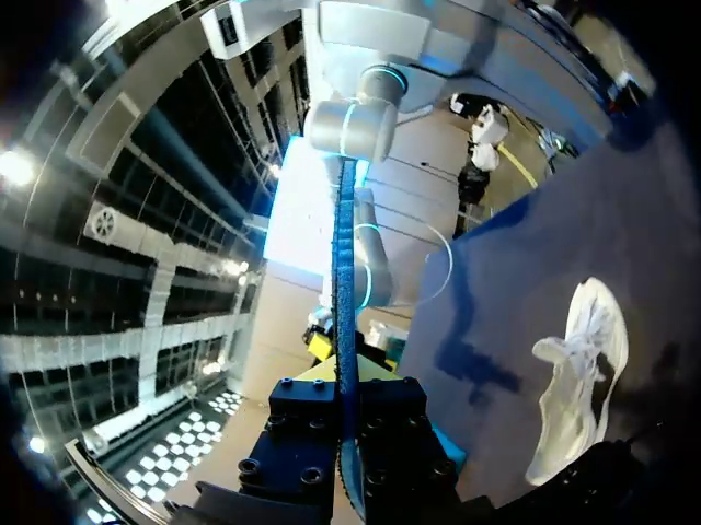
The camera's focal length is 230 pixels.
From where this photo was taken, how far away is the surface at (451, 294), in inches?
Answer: 29.8 in
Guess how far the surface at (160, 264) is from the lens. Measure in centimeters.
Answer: 330.1 cm
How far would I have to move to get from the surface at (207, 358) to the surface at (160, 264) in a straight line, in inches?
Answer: 125.7 in
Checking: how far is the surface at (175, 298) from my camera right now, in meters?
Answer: 3.898 m
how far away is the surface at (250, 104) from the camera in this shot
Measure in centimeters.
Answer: 388.7 cm
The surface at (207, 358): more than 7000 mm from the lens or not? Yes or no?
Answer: No
